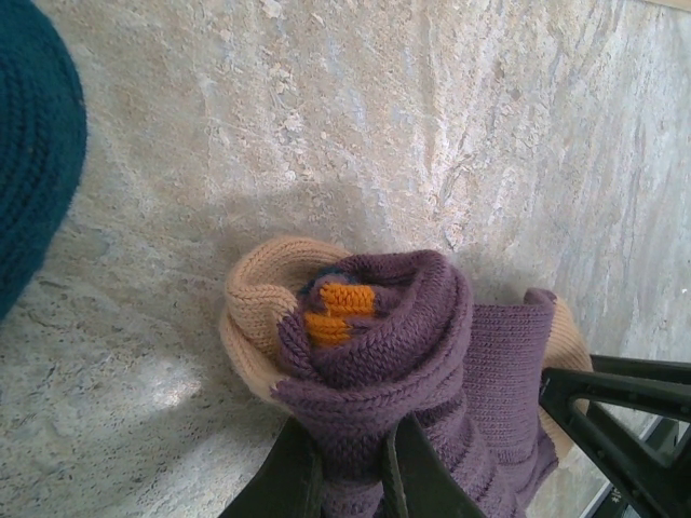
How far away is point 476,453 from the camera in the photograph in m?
0.101

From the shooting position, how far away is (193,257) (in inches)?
3.54

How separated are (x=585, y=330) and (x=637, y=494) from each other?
0.093 m

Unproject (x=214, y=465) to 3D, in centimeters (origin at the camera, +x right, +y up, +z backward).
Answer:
(-3.0, -4.8, -9.9)

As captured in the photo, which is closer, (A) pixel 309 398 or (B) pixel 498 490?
(A) pixel 309 398

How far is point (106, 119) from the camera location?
7.7 centimetres

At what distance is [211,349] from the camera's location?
0.095m

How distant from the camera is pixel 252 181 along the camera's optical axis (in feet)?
0.315

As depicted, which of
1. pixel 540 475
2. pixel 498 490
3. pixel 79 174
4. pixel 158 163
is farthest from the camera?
pixel 540 475

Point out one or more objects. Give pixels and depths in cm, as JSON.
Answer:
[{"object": "purple sock roll", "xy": [378, 335], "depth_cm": 7.6}]

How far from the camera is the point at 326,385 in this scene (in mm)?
76

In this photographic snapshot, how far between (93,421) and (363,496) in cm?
5.4

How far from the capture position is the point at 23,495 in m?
0.076

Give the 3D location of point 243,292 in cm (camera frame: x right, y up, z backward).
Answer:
(-2.0, -0.6, -8.3)

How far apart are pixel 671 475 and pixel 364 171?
0.165 m

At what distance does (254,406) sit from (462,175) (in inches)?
3.87

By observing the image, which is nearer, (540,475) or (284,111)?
(284,111)

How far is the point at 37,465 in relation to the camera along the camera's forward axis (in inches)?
3.01
